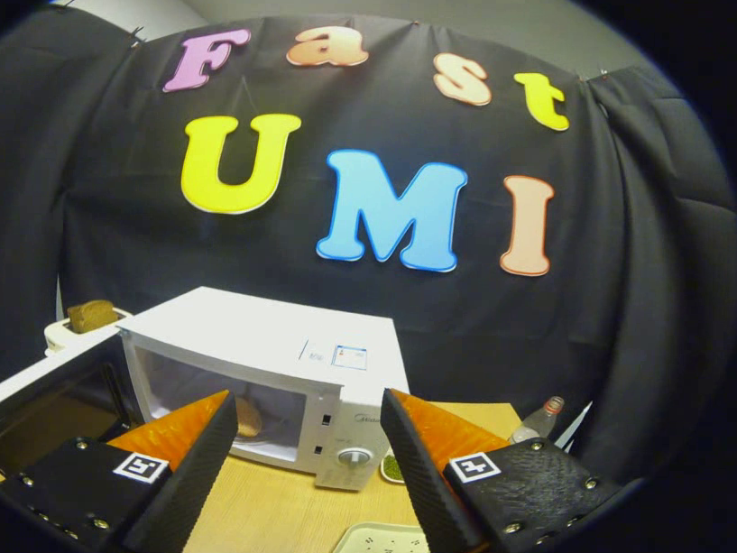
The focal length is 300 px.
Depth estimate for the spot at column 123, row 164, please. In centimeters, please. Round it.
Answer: 54
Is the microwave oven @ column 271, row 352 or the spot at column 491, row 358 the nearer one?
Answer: microwave oven @ column 271, row 352
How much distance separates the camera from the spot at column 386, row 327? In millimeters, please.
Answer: 527
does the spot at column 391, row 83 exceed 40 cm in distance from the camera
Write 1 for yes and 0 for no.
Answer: 1
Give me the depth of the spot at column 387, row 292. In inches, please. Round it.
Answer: 28
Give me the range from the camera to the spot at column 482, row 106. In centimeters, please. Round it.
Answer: 66
